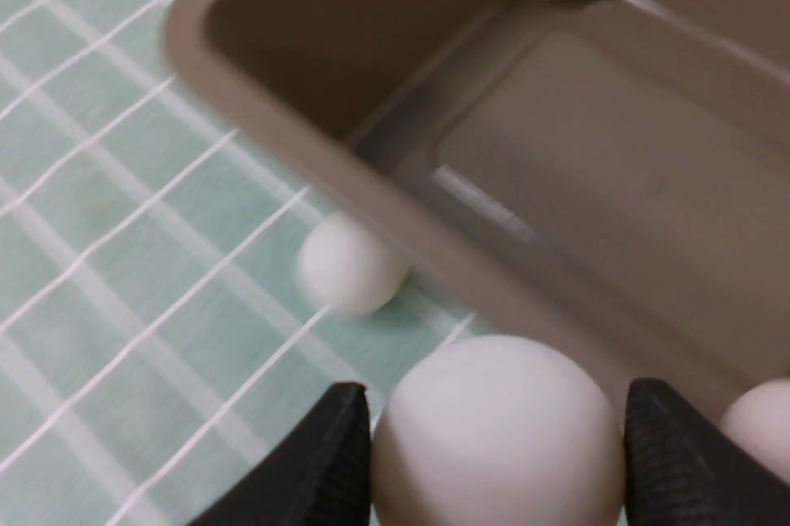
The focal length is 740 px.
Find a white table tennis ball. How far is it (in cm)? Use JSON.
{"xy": [497, 443], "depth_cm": 10.3}
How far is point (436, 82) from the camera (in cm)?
33.1
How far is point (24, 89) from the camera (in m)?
0.340
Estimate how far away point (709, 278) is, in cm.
28.7
